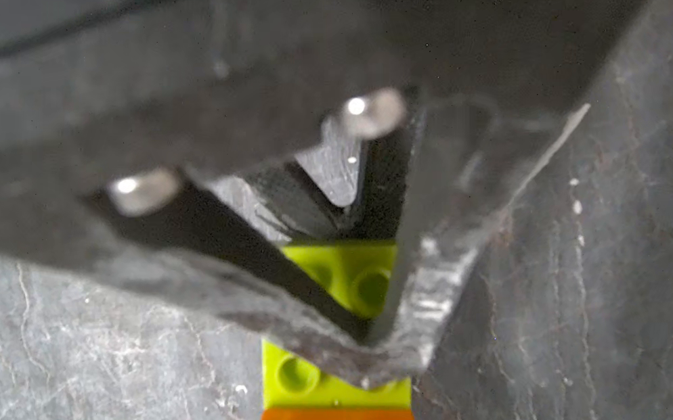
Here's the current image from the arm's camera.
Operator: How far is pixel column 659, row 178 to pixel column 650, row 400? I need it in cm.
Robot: ~6.5cm
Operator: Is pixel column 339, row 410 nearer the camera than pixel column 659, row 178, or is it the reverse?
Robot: pixel column 339, row 410
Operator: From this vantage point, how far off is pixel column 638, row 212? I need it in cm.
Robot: ~13.4cm
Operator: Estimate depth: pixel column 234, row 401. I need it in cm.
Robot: ~14.7cm
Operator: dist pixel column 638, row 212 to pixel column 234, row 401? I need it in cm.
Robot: ~13.6cm
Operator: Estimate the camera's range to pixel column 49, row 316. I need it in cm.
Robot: ~14.6cm
